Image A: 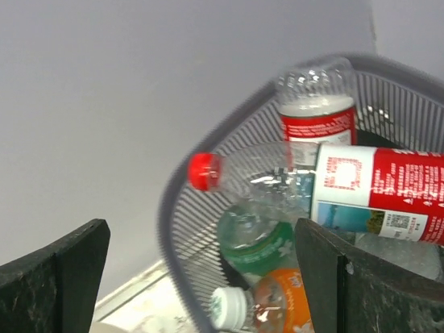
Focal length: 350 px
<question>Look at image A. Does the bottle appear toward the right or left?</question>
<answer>right</answer>
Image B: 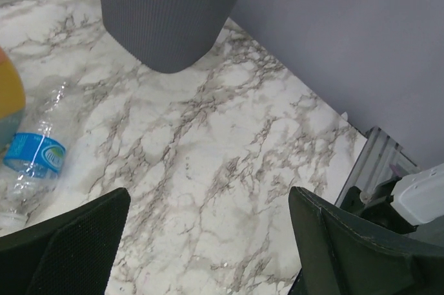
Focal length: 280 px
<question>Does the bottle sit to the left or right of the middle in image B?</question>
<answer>left</answer>
